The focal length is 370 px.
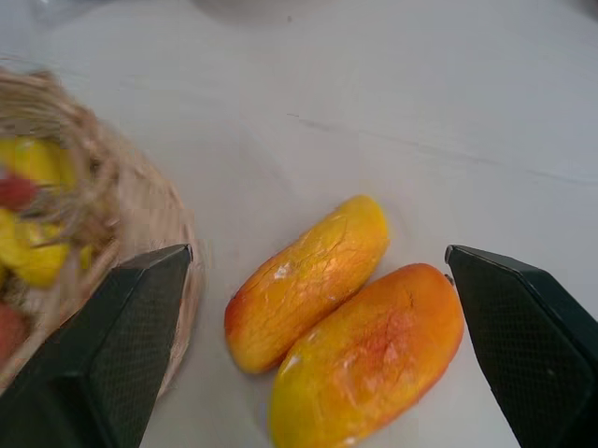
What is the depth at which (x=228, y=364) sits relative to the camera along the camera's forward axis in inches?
8.01

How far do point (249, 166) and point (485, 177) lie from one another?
0.158m

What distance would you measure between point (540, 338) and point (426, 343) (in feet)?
0.329

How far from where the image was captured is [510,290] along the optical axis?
0.073m

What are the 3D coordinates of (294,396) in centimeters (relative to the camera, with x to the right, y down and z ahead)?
(0.0, 7.3, 15.5)

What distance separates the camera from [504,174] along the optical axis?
0.240 meters

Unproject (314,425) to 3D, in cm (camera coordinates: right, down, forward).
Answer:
(0.8, 8.1, 14.8)

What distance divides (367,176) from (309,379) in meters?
0.139

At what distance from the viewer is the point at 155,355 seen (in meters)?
0.077

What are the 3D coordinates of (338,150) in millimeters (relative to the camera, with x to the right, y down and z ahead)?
(31, -51, 260)

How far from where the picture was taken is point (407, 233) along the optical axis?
0.225 m

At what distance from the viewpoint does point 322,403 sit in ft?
0.489

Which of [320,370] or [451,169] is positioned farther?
[451,169]

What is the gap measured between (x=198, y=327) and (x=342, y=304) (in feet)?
0.285

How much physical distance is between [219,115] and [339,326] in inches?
7.67

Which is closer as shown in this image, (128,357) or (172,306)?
(128,357)

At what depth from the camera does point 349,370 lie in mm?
152

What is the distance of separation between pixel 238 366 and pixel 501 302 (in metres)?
0.158

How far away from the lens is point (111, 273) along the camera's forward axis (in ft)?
0.244

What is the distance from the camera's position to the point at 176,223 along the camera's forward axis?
0.187 metres

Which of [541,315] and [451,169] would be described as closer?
[541,315]

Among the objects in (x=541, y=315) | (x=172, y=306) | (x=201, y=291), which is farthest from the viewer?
(x=201, y=291)

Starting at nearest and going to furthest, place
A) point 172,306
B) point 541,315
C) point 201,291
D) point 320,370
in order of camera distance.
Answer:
1. point 541,315
2. point 172,306
3. point 320,370
4. point 201,291
